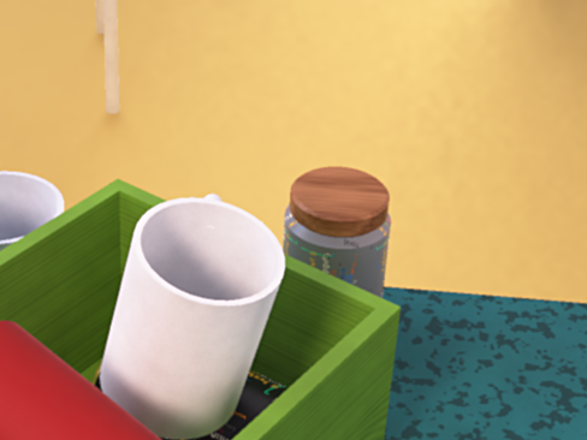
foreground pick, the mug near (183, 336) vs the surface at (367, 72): the mug near (183, 336)
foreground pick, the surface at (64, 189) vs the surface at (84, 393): the surface at (84, 393)
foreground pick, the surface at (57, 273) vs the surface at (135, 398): the surface at (135, 398)
